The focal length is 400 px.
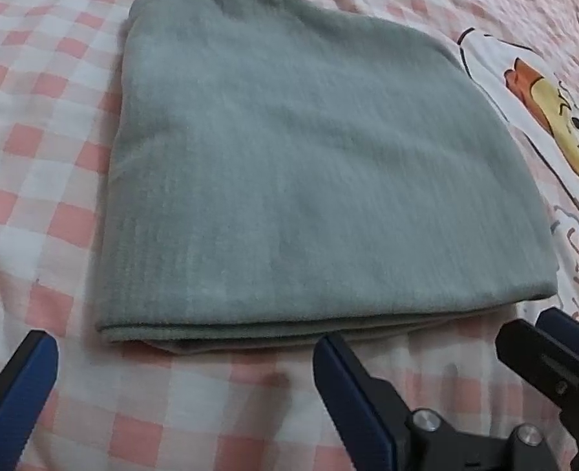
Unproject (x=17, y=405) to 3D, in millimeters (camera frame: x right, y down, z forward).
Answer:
(-60, 41, 69)

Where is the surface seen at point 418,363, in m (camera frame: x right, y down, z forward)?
(0.056, 0.052, 0.155)

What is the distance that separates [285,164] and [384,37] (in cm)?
13.2

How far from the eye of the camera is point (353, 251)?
14.0 cm

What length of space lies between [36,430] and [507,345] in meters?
0.181

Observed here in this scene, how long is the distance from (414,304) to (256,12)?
0.582ft

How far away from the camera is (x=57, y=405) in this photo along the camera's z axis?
10.7 cm

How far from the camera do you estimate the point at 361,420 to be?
0.085 m

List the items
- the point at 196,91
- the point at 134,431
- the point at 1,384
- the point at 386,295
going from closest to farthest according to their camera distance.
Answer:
the point at 1,384
the point at 134,431
the point at 386,295
the point at 196,91

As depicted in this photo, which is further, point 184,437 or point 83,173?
point 83,173

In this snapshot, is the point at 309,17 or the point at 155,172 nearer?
the point at 155,172

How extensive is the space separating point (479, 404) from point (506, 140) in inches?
5.41

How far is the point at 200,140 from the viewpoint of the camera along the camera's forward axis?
14.1cm

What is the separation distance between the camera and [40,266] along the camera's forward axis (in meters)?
0.122

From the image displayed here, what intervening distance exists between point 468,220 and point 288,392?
0.108 meters

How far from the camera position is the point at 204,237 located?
123 mm

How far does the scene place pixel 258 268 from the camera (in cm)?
12.4

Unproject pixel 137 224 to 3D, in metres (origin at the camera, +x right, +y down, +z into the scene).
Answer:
(-0.048, -0.003, 0.119)

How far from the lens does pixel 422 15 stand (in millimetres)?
348

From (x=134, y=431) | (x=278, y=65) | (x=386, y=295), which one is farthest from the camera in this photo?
(x=278, y=65)

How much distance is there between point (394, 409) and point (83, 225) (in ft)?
0.405

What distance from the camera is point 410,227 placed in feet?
0.514

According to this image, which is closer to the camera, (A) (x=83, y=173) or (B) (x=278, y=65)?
(A) (x=83, y=173)
